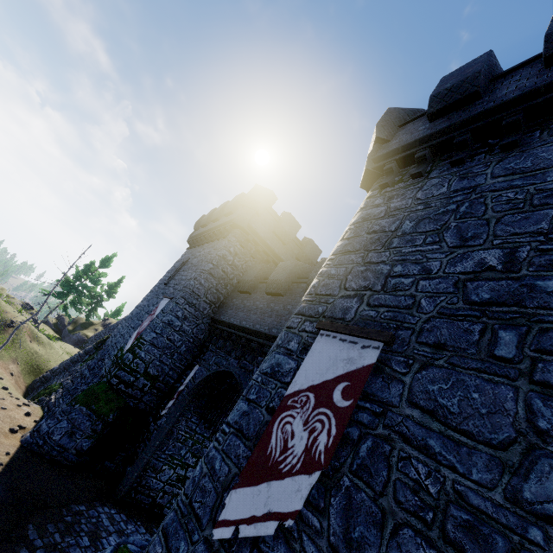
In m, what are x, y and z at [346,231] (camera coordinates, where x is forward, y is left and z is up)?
(8.20, -2.09, 1.35)

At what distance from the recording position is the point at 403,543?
2920mm

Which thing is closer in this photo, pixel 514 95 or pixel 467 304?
pixel 467 304

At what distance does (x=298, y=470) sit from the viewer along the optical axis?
13.5ft

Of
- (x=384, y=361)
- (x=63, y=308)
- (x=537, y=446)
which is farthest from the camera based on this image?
(x=63, y=308)

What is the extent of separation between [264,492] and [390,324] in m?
3.37

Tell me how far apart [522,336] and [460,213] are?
3.02 metres

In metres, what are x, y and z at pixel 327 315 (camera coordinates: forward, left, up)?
(6.19, -1.15, -0.88)

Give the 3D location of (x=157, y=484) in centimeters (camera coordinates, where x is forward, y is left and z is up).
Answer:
(1239, 532, -931)

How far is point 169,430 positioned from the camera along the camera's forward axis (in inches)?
495

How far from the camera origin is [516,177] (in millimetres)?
5297

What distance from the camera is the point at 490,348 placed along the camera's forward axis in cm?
362

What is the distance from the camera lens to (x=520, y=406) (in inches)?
120

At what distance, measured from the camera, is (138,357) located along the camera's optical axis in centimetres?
1431

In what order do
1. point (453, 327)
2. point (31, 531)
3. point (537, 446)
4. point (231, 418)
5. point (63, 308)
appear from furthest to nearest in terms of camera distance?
point (63, 308) > point (31, 531) > point (231, 418) > point (453, 327) > point (537, 446)

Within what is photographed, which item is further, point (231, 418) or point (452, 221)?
point (231, 418)

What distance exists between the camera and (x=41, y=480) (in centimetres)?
974

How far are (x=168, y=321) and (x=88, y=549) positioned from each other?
8.91 m

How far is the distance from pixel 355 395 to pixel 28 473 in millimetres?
12314

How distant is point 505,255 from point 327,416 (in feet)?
12.5

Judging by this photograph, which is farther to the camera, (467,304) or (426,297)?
(426,297)

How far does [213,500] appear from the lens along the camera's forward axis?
4.86 m

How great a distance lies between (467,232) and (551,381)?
3.00 m
